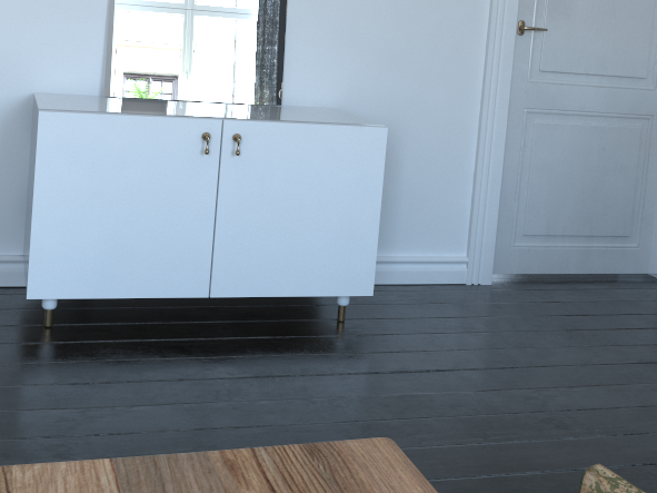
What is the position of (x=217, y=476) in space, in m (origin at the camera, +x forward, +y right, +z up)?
(0.88, -0.10, -0.19)

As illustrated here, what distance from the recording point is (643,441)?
289cm

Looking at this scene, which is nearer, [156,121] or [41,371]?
[41,371]

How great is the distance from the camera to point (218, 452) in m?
0.93

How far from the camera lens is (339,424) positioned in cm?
281

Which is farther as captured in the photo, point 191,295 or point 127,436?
point 191,295

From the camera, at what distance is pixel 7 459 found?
8.00 ft

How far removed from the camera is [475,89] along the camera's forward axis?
164 inches

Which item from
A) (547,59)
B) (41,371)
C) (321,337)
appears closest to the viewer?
(41,371)

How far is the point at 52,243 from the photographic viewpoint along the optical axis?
320 centimetres

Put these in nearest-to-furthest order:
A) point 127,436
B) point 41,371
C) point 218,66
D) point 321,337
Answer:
point 127,436 < point 41,371 < point 321,337 < point 218,66

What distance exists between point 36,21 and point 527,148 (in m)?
2.18

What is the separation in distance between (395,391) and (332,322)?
25.1 inches

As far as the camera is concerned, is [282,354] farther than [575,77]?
No

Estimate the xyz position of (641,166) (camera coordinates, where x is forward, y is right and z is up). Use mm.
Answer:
(4587, 1459, 373)

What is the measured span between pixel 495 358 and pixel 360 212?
2.21 feet

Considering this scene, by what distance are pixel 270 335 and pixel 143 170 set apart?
72 cm

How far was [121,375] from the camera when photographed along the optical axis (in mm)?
3001

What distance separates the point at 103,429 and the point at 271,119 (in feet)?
15.4

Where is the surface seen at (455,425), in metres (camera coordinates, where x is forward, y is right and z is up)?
(2.87, 0.35, -0.49)

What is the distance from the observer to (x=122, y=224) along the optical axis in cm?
326

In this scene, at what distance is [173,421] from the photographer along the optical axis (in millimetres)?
2728

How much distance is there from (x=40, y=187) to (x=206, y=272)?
626 mm
